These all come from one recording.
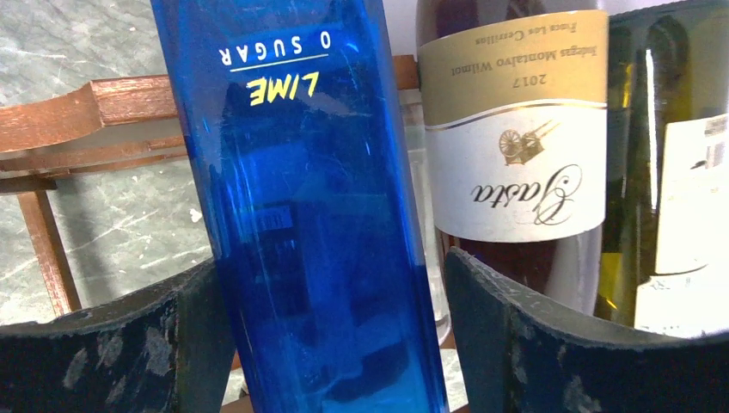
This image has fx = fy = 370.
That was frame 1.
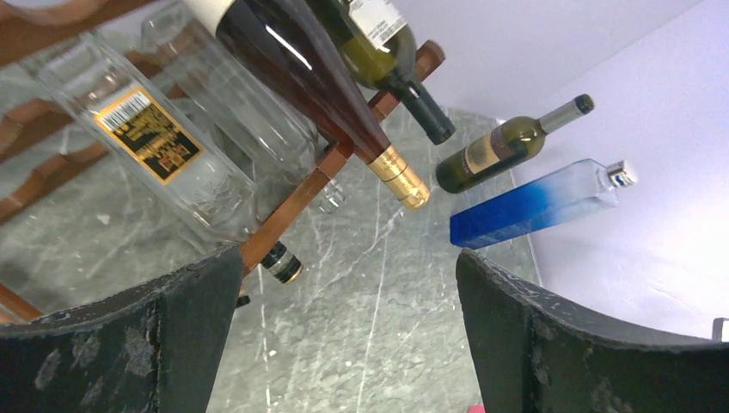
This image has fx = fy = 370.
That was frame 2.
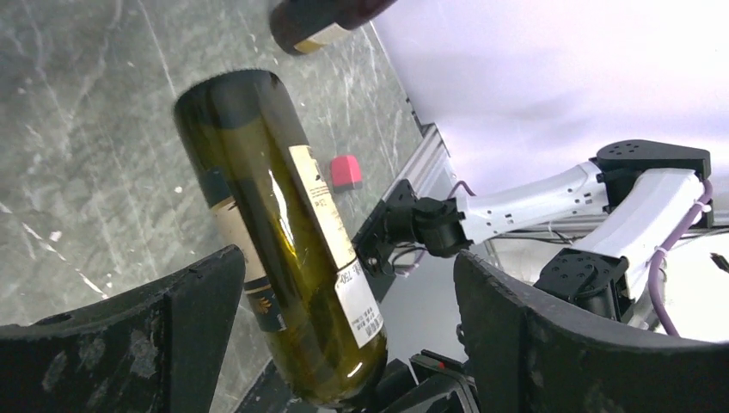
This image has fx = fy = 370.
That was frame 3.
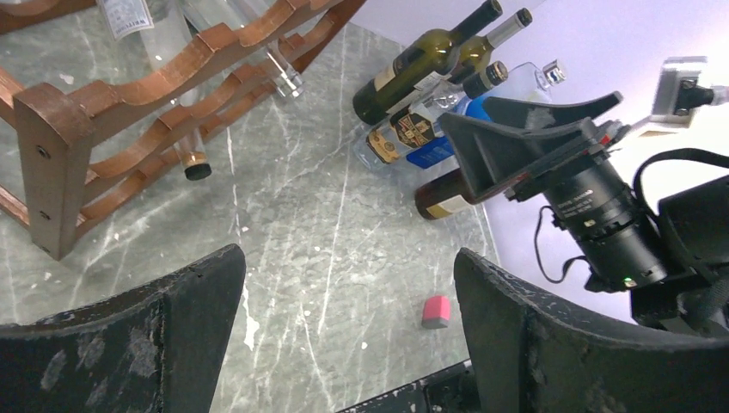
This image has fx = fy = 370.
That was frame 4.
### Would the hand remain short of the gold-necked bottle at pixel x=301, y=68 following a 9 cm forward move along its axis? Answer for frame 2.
Yep.

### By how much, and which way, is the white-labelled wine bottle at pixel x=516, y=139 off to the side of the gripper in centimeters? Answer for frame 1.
6.1 cm to the right.

